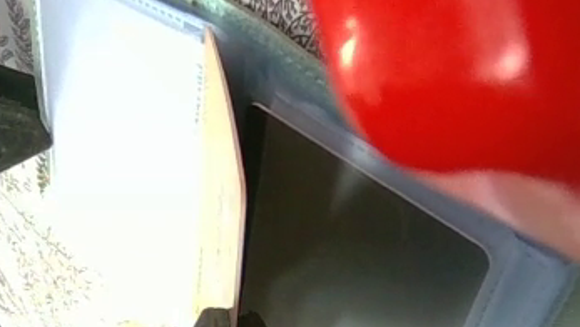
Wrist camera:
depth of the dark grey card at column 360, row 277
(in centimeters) 15 cm
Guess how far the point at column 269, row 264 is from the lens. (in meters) 0.17 m
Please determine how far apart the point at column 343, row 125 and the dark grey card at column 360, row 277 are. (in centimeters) 3 cm
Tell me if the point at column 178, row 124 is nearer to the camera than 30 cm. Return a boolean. true
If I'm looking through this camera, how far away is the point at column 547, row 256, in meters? 0.11 m
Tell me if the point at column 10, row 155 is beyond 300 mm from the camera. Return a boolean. false
